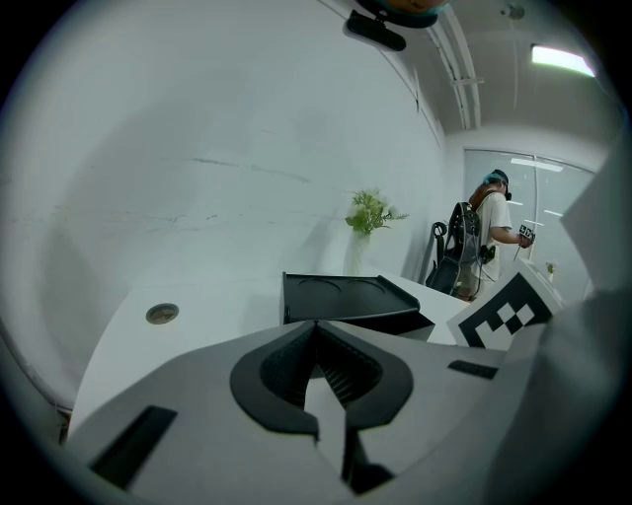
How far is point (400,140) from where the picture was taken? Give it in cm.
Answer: 68.5 centimetres
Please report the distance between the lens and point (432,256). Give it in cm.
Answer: 180.3 centimetres
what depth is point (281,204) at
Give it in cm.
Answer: 38.7 centimetres
